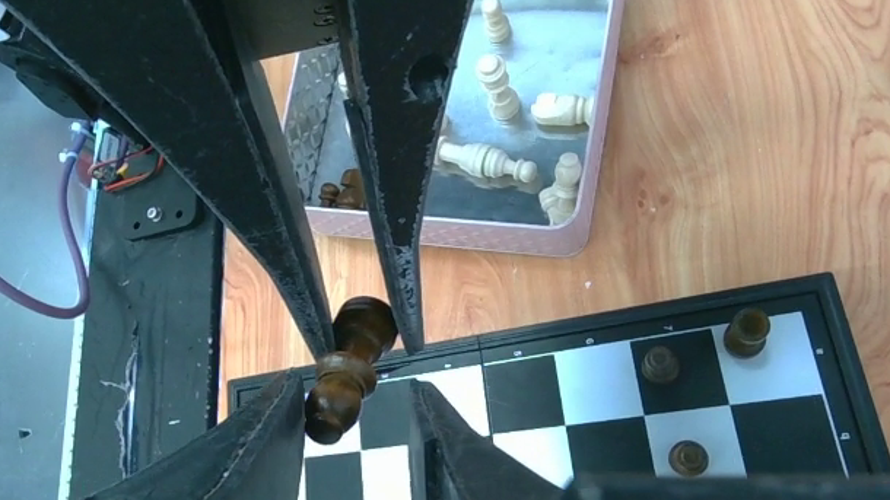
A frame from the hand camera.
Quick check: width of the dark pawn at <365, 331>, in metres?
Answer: Approximately 0.014 m.
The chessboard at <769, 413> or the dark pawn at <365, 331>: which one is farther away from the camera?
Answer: The chessboard.
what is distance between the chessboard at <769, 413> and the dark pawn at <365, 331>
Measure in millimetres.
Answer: Approximately 206 mm.
